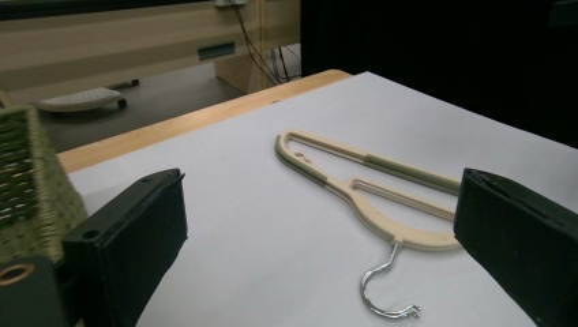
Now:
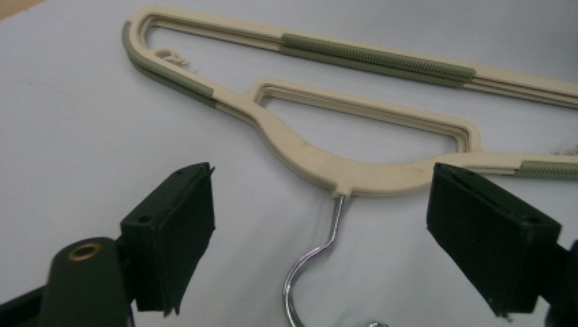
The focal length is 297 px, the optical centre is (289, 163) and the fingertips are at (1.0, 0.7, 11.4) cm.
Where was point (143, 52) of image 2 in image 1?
[287, 151]
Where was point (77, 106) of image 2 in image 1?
[247, 174]
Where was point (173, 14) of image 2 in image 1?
[304, 135]
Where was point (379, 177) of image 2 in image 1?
[419, 237]
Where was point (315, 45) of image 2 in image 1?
[386, 163]
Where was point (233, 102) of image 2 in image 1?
[338, 186]
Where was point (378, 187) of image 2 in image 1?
[418, 241]
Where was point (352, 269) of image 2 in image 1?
[400, 282]
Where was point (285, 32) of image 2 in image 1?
[368, 153]
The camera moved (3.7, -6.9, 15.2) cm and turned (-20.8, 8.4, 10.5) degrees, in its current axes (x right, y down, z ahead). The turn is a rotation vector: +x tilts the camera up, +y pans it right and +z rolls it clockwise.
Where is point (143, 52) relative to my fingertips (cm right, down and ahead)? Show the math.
Same point in image 1: (287, 151)
Lens distortion: small
Corrected for the turn = (287, 151) rotated by (20.8, -8.4, -10.5) degrees = (228, 41)
Shift in x = 228 - 143 = 85 px
Pixels from centre = 228 - 289 = -61 px
Depth = (focal length · move right - pixels from centre · move ahead) / shift = (297 · 3.7 - (-61) · 15.2) / 85 = (1098.9 - (-927.2)) / 85 = 2026.1 / 85 = 23.8 cm
Right of the camera ≈ -11.8 cm
Down from the camera ≈ -9.1 cm
Offset = (right, down, depth) - fingertips = (-11.8, -9.1, 23.8) - (1.0, 0.7, 11.4) = (-12.8, -9.8, 12.4) cm
If I closed now, would that point be between the fingertips? no
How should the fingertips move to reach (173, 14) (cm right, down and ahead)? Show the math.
Same point in image 1: (304, 135)
Lens distortion: small
Corrected for the turn = (304, 135) rotated by (20.8, -8.4, -10.5) degrees = (243, 19)
Shift in x = 243 - 173 = 70 px
Pixels from centre = 243 - 289 = -46 px
Depth = (focal length · move right - pixels from centre · move ahead) / shift = (297 · 3.7 - (-46) · 15.2) / 70 = (1098.9 - (-699.2)) / 70 = 1798.1 / 70 = 25.7 cm
Right of the camera ≈ -10.1 cm
Down from the camera ≈ -13.1 cm
Offset = (right, down, depth) - fingertips = (-10.1, -13.1, 25.7) - (1.0, 0.7, 11.4) = (-11.1, -13.8, 14.3) cm
If I closed now, would that point be between the fingertips? no
